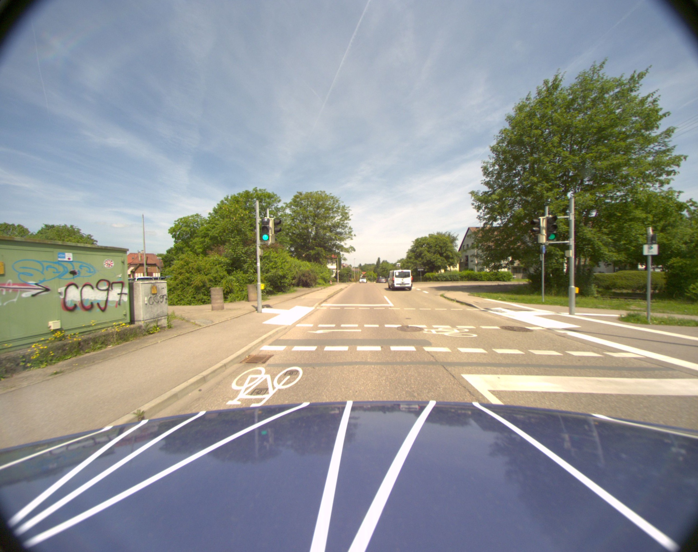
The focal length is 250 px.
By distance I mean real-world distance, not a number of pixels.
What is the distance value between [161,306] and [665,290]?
1046 inches

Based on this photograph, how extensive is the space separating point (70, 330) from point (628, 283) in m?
30.4

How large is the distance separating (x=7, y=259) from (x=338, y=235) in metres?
38.4

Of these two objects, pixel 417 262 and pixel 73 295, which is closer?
pixel 73 295

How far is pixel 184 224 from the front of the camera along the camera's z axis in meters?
57.2

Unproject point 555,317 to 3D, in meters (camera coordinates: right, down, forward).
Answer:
(7.35, 1.37, 8.80)

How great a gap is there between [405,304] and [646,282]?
20.0 meters

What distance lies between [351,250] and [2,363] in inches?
1523

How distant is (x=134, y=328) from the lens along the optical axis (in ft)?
20.1

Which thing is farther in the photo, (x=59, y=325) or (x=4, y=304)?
(x=59, y=325)

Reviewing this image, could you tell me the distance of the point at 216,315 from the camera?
978 cm

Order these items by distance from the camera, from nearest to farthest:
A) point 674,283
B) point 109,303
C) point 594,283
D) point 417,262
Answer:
point 109,303 < point 674,283 < point 594,283 < point 417,262

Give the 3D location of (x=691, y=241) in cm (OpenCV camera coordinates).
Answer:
(1901, -206, 1366)

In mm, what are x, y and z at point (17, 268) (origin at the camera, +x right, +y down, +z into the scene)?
(-5411, -166, 3981)

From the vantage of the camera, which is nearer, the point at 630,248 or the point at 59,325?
the point at 59,325

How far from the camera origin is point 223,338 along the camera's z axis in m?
6.20

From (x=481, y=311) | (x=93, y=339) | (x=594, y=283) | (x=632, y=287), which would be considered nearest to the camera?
(x=93, y=339)

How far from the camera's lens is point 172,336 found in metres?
6.54

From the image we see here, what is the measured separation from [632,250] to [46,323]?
93.7ft

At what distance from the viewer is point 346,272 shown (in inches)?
2601

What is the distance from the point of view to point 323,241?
41.9 m

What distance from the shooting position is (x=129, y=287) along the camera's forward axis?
250 inches

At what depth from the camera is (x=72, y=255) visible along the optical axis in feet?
15.5
